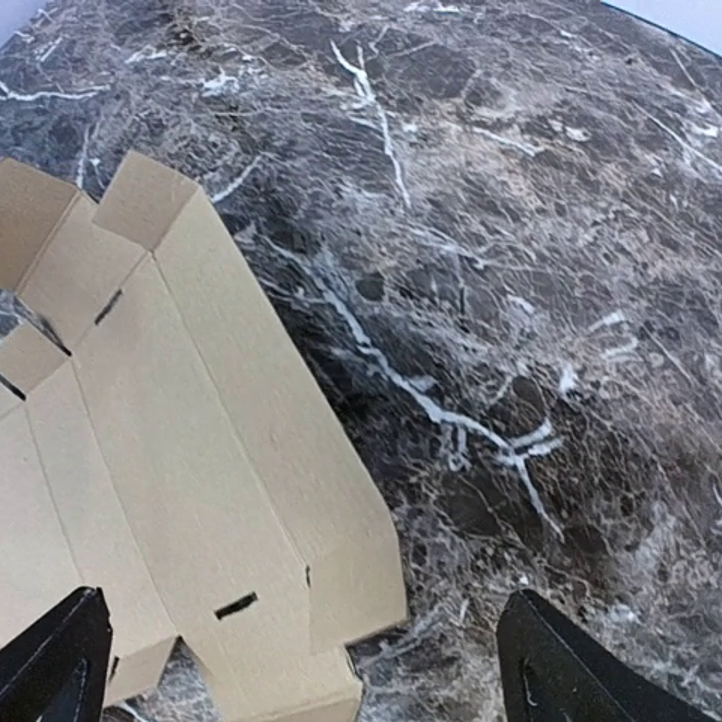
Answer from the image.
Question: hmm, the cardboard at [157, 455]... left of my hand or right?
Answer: Left

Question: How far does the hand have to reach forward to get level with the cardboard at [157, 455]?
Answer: 144 millimeters

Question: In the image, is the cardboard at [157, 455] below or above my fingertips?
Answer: Above

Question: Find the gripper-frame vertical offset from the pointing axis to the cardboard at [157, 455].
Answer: Down by 63 millimeters

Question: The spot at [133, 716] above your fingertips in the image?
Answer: No

